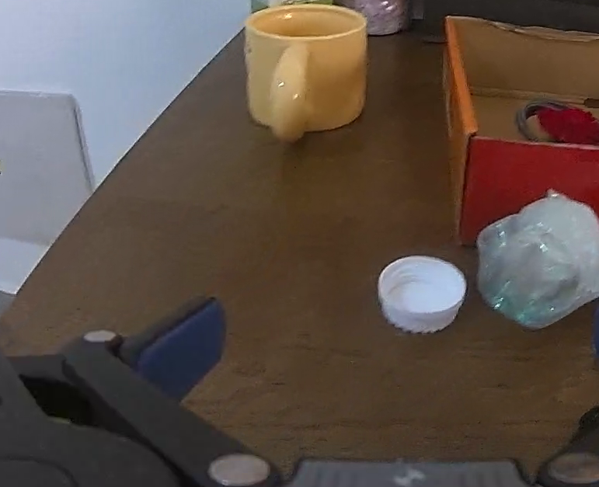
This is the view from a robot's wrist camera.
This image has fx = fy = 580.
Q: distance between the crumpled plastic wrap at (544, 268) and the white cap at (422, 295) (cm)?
About 6.0 centimeters
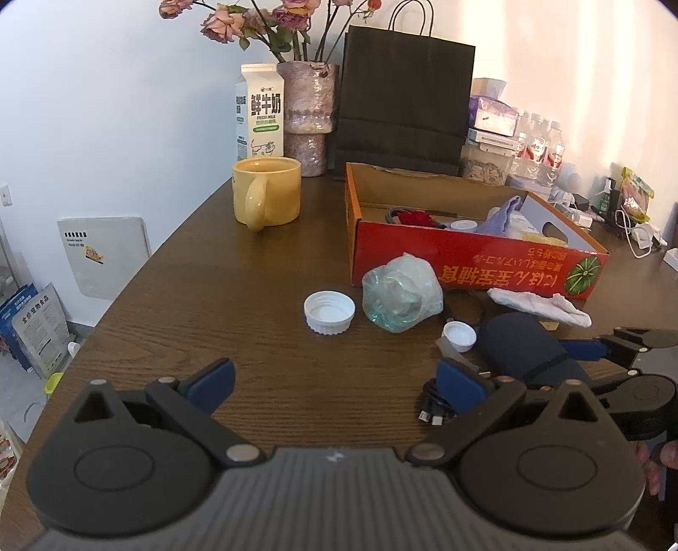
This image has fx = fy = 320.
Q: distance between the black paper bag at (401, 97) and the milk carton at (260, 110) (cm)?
About 27.0 centimeters
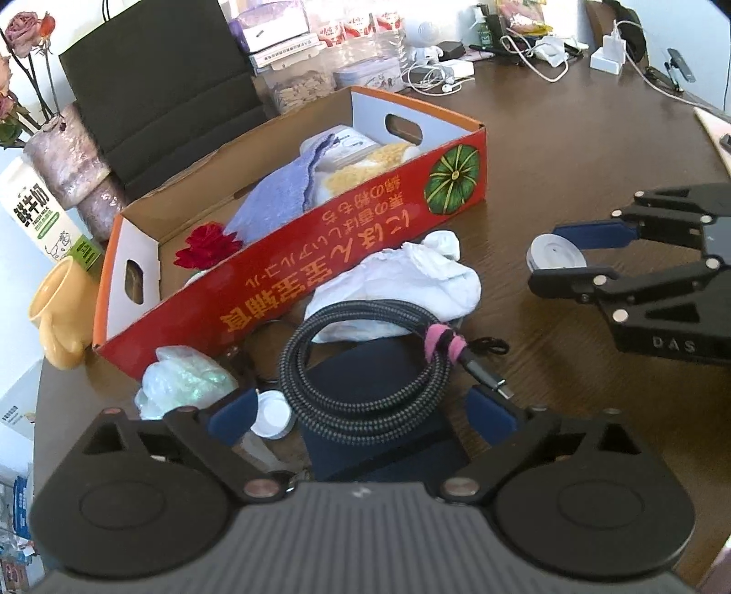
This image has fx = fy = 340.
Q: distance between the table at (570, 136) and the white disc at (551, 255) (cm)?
About 26.4 centimeters
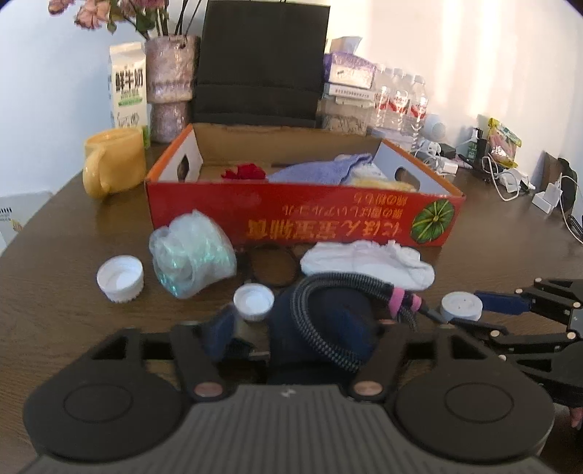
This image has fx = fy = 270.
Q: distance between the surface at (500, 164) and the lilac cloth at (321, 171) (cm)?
About 81.1 centimeters
